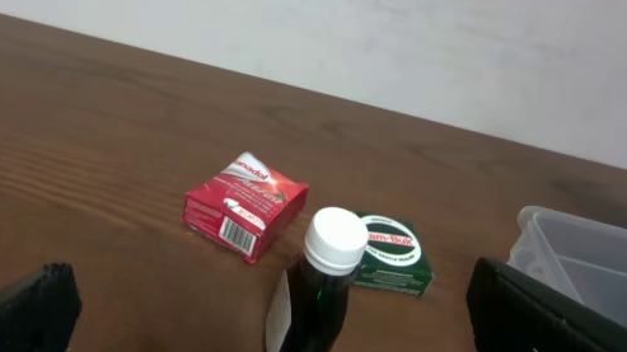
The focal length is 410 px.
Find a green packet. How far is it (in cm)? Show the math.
Pixel: (394, 256)
Opposite edges: (386, 289), (397, 220)
Size in the image = √((397 - 386)² + (289 - 220)²) = 70 px
Real size ≈ 6.0 cm
Distance = focal length × real size / size in the image = 410 × 6.0 / 70 = 35.1 cm
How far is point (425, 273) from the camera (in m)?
0.316
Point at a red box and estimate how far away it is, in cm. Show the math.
Pixel: (244, 205)
Opposite edges: (206, 181), (284, 227)
Size in the image = √((284 - 206)² + (227 - 181)²) = 91 px
Real size ≈ 7.4 cm
Distance = focal length × real size / size in the image = 410 × 7.4 / 91 = 33.3 cm
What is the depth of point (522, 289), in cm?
7.7
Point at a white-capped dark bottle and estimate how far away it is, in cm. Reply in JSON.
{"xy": [314, 295], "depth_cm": 21.2}
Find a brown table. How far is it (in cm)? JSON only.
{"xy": [45, 160], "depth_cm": 37.0}
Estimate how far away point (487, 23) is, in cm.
53.8
